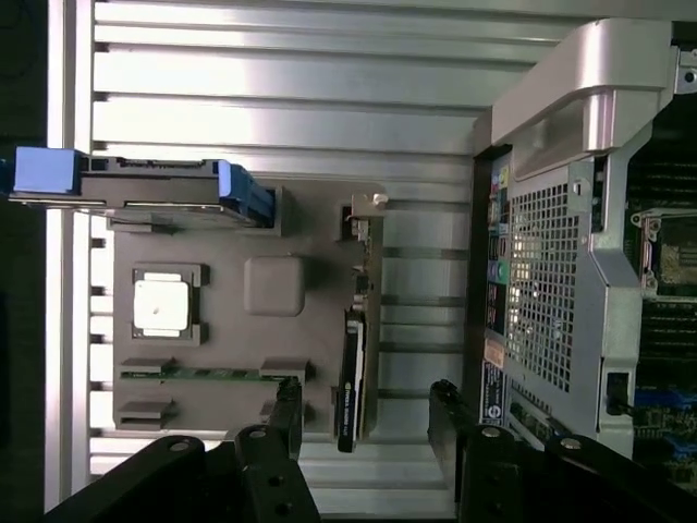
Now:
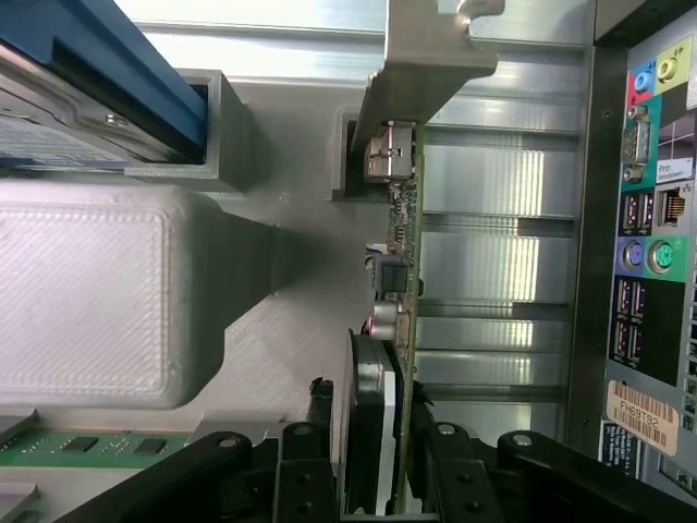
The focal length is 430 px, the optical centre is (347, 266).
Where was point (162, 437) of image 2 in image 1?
[244, 370]
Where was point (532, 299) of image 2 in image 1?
[447, 294]
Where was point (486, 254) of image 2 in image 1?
[421, 269]
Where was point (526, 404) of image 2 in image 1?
[445, 354]
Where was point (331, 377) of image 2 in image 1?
[335, 338]
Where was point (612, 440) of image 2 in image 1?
[489, 372]
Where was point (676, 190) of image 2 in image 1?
[504, 238]
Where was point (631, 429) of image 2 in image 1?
[492, 362]
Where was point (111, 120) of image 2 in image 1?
[247, 220]
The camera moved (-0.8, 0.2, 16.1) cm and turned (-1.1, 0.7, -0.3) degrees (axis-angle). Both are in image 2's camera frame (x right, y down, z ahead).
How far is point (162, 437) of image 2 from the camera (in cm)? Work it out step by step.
Same point in image 1: (244, 370)
Lens distortion: small
With the camera's turn undone = (244, 370) rotated by (1.1, -0.7, 0.3) degrees = (238, 361)
Shift in x = 238 - 162 = 76 px
Pixels from centre = 238 - 347 = -109 px
Depth = (focal length × move right - pixels from centre × move ahead) / shift = (430 × (-0.8) - (-109) × 16.1) / 76 = (-344 - (-1754.9)) / 76 = 1410.9 / 76 = 18.6 cm
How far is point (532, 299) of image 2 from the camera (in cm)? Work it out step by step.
Same point in image 1: (447, 294)
Lens distortion: small
With the camera's turn undone = (447, 294) rotated by (1.1, -0.7, 0.3) degrees = (441, 286)
Shift in x = 441 - 532 = -91 px
Pixels from centre = 441 - 347 = 94 px
Depth = (focal length × move right - pixels from centre × move ahead) / shift = (430 × (-0.8) - 94 × 16.1) / (-91) = (-344 - 1513.4) / (-91) = -1857.4 / (-91) = 20.4 cm
